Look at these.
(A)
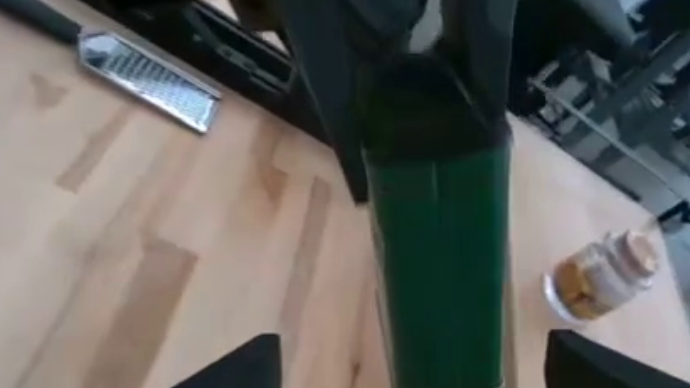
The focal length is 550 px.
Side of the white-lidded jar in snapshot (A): right.
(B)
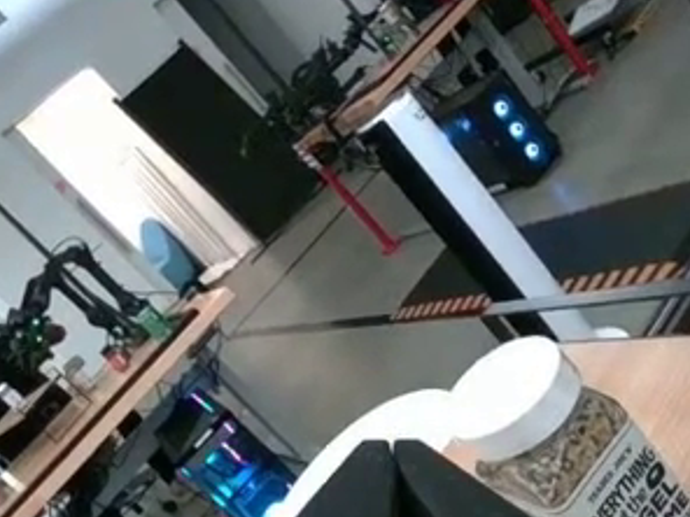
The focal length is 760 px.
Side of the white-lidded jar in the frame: right.
